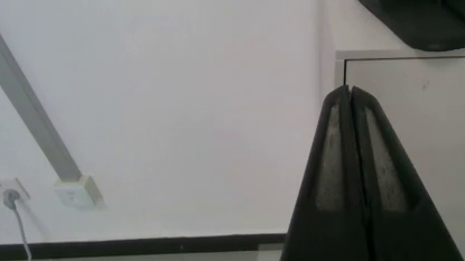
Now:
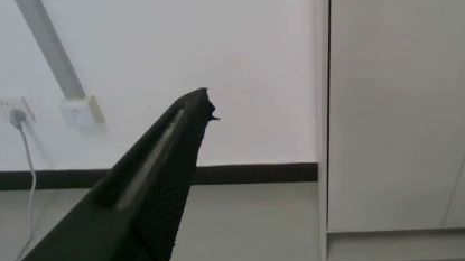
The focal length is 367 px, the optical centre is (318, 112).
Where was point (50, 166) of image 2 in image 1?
[46, 239]
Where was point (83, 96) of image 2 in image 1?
[79, 177]
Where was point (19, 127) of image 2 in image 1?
[13, 206]
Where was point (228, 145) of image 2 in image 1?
[229, 217]
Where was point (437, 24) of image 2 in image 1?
[456, 165]
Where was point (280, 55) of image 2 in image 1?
[284, 138]
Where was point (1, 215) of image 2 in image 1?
out of view
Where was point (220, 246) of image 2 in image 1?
out of view
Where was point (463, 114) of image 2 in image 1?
out of view
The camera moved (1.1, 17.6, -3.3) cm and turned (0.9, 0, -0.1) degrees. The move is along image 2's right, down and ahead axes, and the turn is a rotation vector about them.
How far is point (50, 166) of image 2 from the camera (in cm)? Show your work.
In image 1: (46, 239)
Lens distortion: small
Without the rotation = (46, 239) rotated by (-0.9, 0, 0.1) degrees = (44, 245)
Shift in y = 245 − 166 = 79 px
Pixels from centre = 245 − 112 = 133 px
Depth = (focal length × move down − pixels from centre × move ahead) ÷ shift = (367 × 17.6 − 133 × (-3.3)) ÷ 79 = (6459.2 − (-438.9)) ÷ 79 = 6898.1 ÷ 79 = 87.3 cm
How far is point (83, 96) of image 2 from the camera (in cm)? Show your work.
In image 1: (79, 177)
Lens distortion: small
Without the rotation = (79, 177) rotated by (-0.9, 0, 0.1) degrees = (78, 183)
Shift in y = 183 − 96 = 87 px
Pixels from centre = 183 − 112 = 71 px
Depth = (focal length × move down − pixels from centre × move ahead) ÷ shift = (367 × 17.6 − 71 × (-3.3)) ÷ 87 = (6459.2 − (-234.3)) ÷ 87 = 6693.5 ÷ 87 = 76.9 cm
